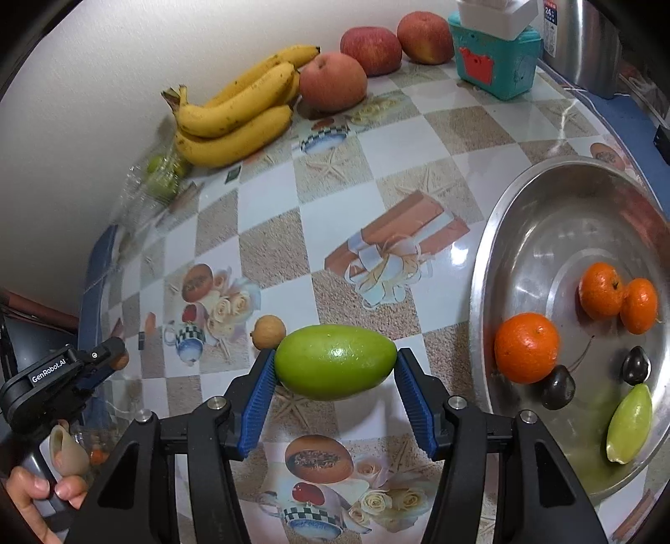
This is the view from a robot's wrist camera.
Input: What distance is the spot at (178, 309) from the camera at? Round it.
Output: 25 cm.
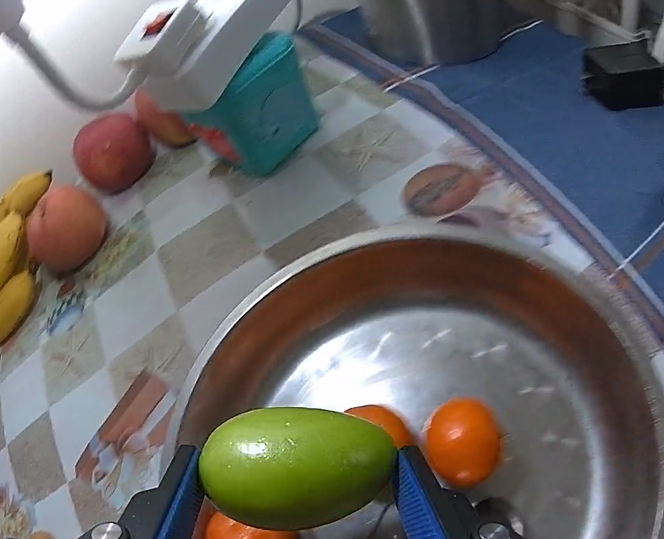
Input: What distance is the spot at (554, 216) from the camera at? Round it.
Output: 22 cm.
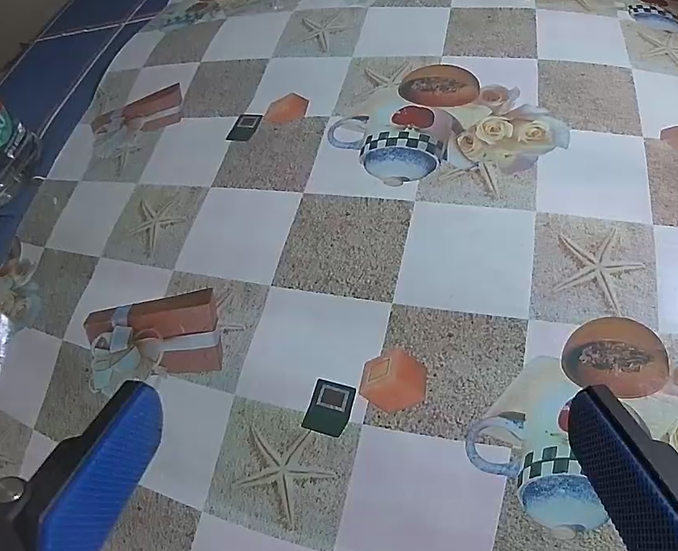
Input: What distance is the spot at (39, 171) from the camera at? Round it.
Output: 38 cm.
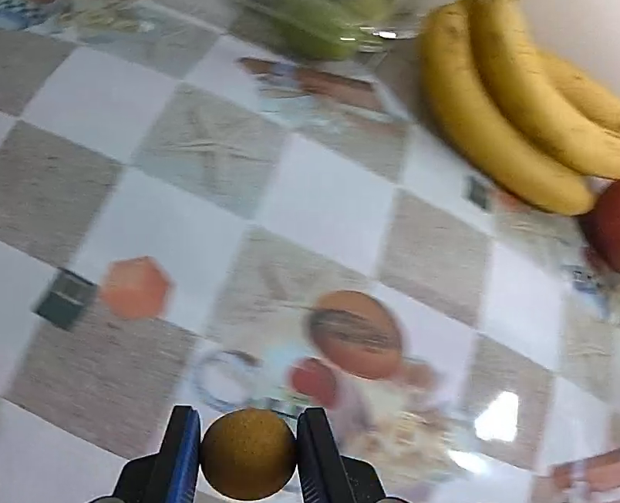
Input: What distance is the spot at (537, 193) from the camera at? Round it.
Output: 30 cm.
